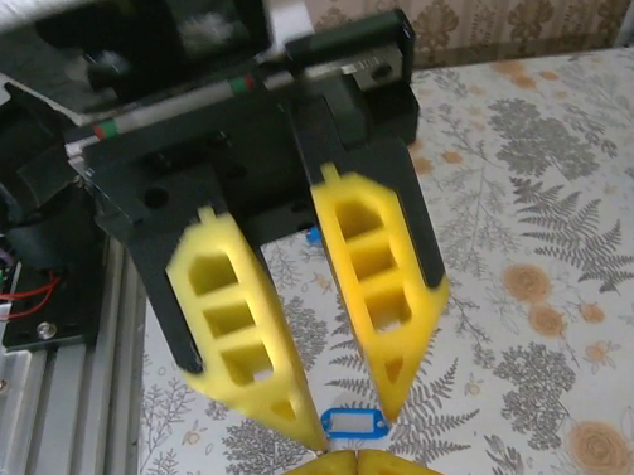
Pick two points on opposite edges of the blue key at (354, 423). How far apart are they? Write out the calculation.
Physical size ≈ 2.2 cm
Edges: (354, 409), (355, 440)
Size in the image = √((355 − 354)² + (440 − 409)²) = 31 px
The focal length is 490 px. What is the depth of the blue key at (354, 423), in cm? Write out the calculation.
Depth = focal length × physical size / size in the image = 490 × 2.2 / 31 = 34.8 cm
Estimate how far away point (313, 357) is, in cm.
38.0
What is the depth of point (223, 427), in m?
0.346
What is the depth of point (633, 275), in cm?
42.6
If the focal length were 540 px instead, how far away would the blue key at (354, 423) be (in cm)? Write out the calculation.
Depth = focal length × physical size / size in the image = 540 × 2.2 / 31 = 38.3 cm
